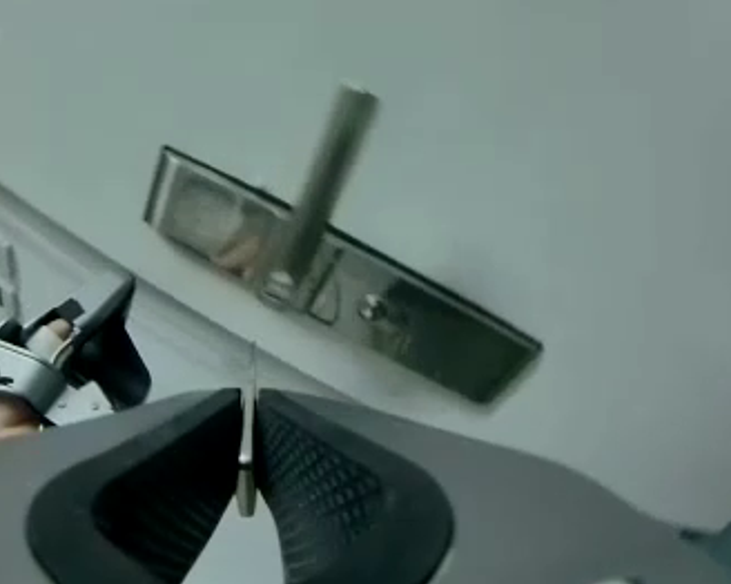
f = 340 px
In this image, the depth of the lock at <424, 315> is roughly 0.26 m.
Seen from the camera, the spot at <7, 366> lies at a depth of 0.13 m.
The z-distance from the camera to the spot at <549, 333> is 0.27 m.
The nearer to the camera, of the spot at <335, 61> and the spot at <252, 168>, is the spot at <335, 61>.
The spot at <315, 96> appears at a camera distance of 0.19 m.
